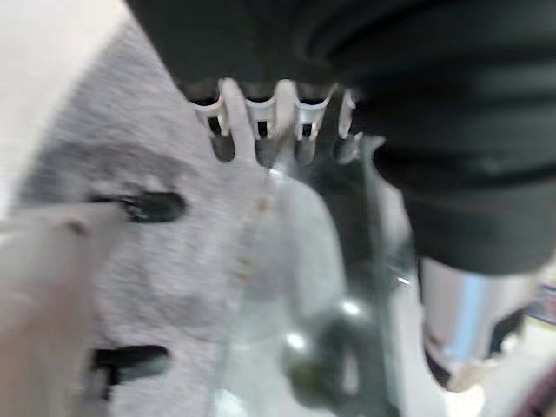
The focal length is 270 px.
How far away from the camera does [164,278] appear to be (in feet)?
2.097

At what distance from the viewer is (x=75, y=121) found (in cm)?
54.6

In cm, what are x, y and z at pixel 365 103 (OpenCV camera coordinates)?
(1.7, -2.5, 5.7)

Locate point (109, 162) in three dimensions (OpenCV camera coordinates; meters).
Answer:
(-0.363, -0.133, 0.575)

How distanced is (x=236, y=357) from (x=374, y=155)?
2.542ft

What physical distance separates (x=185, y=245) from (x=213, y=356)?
11.79 inches

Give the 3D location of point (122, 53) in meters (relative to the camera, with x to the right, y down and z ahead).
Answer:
(-0.329, -0.352, 0.559)

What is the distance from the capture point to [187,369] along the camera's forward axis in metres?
0.682

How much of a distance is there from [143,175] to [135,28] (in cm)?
29.9

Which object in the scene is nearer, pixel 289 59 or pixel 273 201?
pixel 289 59

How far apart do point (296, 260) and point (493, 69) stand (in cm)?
74.5

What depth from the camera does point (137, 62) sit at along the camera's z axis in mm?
571

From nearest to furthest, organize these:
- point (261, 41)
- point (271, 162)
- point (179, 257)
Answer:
1. point (261, 41)
2. point (271, 162)
3. point (179, 257)

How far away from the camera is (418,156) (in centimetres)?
5.0

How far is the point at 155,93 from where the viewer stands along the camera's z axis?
589mm

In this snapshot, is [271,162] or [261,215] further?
[261,215]

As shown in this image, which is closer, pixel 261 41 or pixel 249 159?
pixel 261 41

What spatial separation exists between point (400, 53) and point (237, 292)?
2.339 feet

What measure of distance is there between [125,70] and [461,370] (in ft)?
2.345

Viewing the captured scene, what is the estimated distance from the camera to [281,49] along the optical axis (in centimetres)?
6.3

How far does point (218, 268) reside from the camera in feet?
2.251

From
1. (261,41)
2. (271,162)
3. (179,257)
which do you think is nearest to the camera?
(261,41)

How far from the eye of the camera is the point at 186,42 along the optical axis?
6.4cm
